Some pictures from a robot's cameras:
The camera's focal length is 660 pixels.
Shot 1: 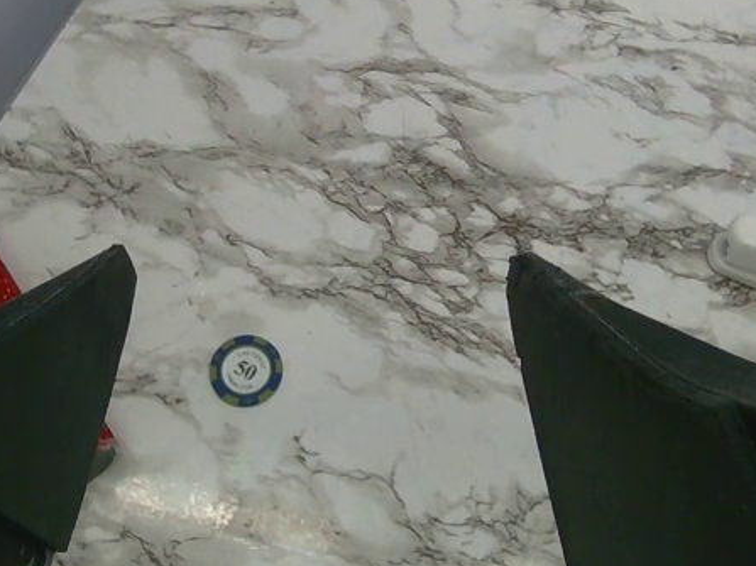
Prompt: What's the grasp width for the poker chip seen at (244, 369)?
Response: 1.6 inches

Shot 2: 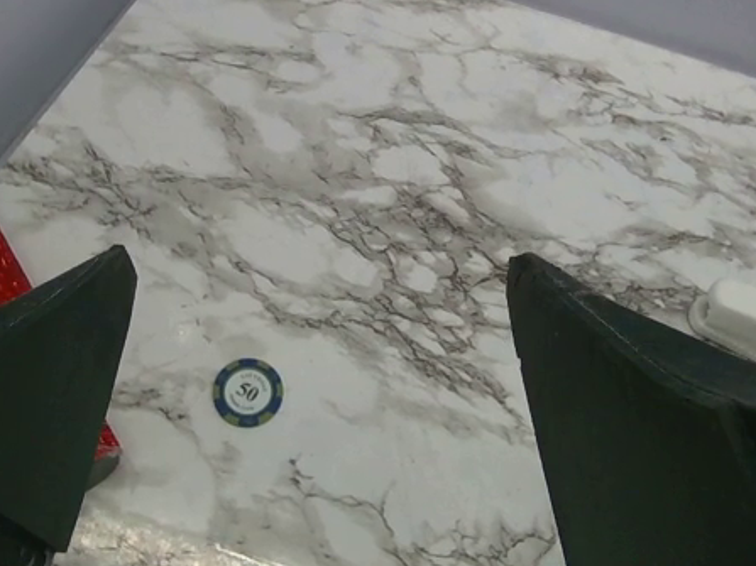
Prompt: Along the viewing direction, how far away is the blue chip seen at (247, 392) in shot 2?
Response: 14.8 inches

